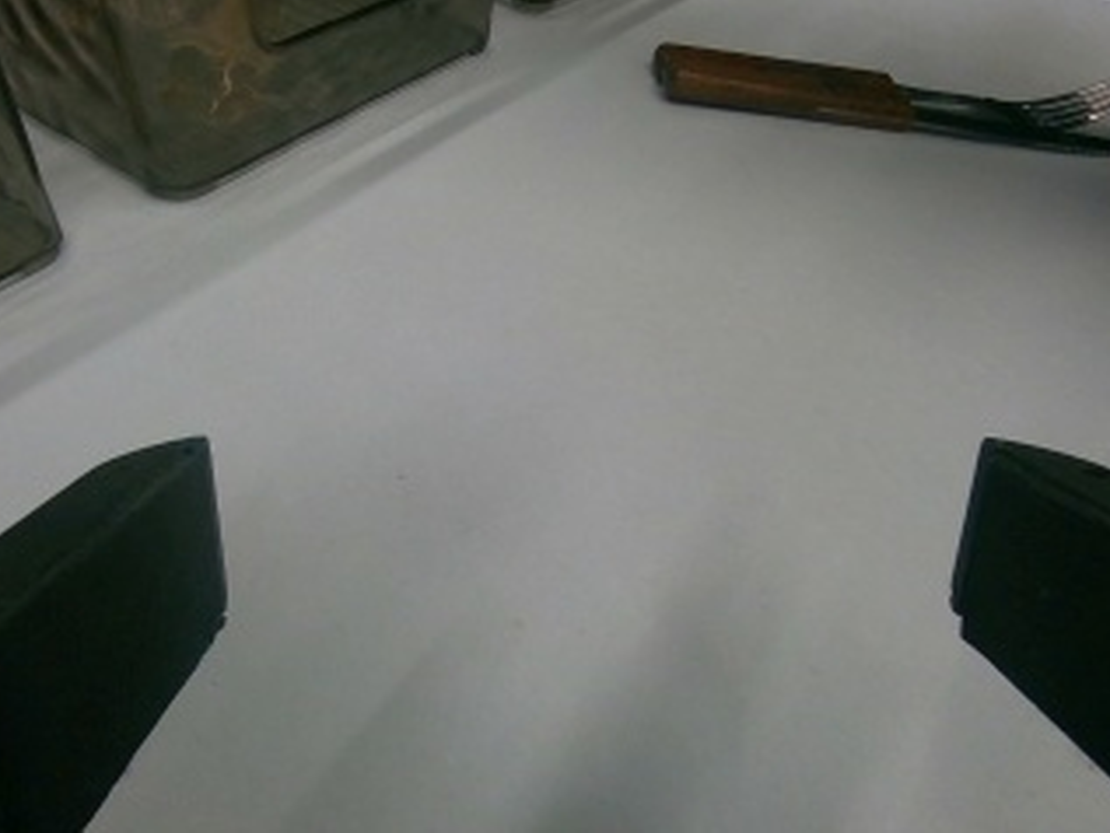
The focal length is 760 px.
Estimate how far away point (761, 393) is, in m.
0.20
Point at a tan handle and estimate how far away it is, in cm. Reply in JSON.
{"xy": [723, 78], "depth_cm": 27.8}
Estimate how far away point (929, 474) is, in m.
0.18
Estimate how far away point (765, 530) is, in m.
0.17
